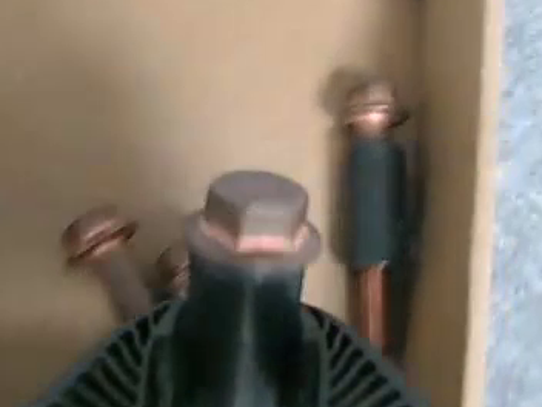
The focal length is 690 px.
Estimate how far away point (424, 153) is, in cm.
20.0
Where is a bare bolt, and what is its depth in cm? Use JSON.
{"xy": [96, 239], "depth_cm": 18.0}
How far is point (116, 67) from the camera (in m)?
0.213
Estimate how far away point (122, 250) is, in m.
0.183
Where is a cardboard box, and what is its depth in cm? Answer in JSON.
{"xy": [85, 19], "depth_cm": 21.7}
